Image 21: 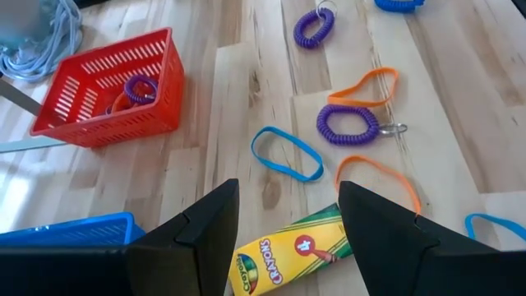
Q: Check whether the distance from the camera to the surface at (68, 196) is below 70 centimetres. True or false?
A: true
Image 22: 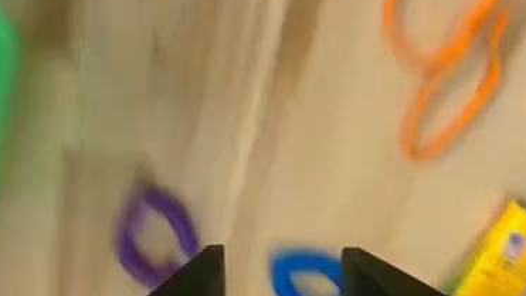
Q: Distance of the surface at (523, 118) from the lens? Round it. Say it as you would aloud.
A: twenty-four centimetres
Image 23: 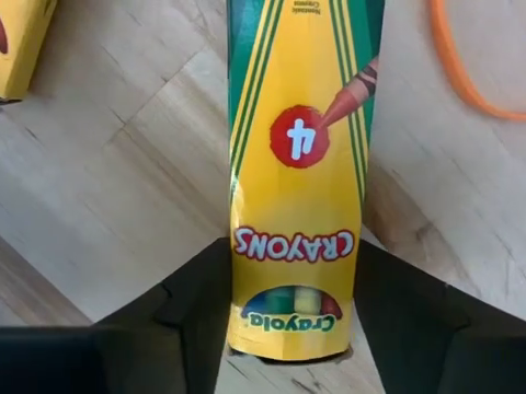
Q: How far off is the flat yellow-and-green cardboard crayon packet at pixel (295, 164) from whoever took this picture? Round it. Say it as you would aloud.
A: eight centimetres
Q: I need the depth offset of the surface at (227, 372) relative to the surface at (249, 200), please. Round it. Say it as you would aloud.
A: three centimetres
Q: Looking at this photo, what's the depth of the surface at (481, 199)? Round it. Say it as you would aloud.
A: ten centimetres
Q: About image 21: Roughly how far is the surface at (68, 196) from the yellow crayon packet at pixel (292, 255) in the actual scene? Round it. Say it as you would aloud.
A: twenty-six centimetres
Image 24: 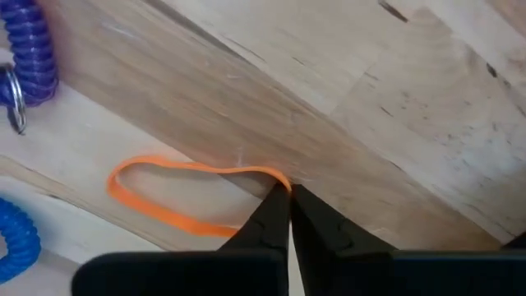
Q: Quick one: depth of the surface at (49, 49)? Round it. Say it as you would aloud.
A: eight centimetres
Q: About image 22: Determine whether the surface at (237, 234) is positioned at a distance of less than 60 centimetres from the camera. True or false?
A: true
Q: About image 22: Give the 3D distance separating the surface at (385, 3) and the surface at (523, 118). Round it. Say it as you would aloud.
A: ten centimetres
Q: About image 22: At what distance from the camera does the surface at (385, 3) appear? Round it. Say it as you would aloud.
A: twenty-two centimetres
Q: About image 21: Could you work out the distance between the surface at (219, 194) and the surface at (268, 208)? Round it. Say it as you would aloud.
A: fourteen centimetres
